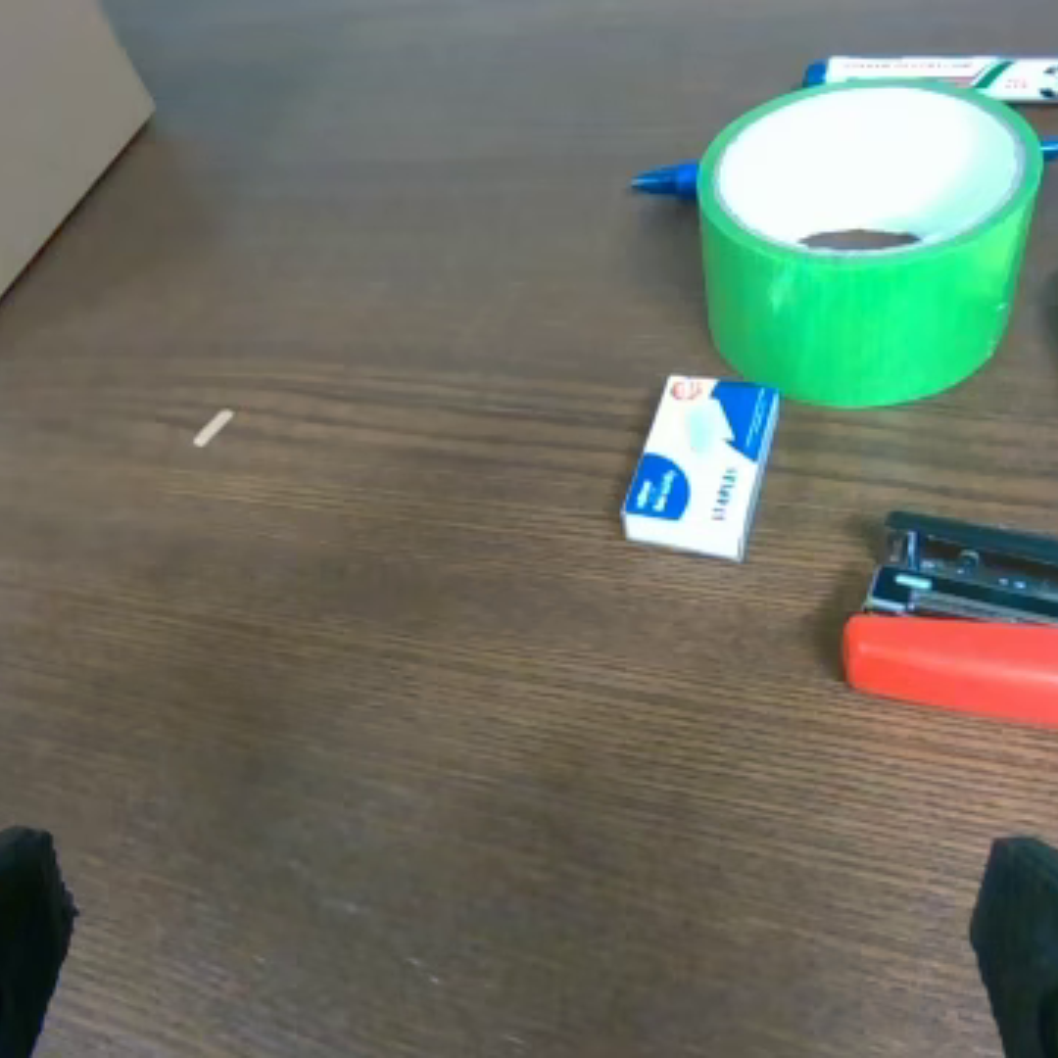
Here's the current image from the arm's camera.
Q1. Would a 2 in slot accommodate the tape roll widthwise?
A1. Nope

Q2. Range to the tape roll? Tell me briefly.
A2. 9.9 in.

